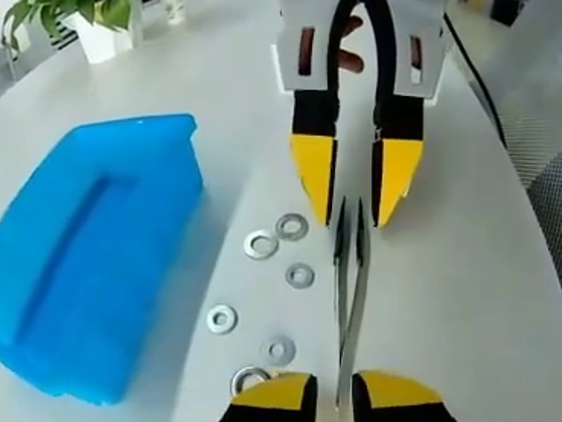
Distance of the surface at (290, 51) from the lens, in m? Around 0.143 meters.
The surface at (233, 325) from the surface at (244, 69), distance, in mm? Around 313 millimeters.
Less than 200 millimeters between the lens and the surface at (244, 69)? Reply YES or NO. NO.
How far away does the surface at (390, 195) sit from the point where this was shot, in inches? Around 5.9 inches.
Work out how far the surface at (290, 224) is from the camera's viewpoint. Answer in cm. Around 18.9 centimeters.
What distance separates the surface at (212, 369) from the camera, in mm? Around 135 millimeters.
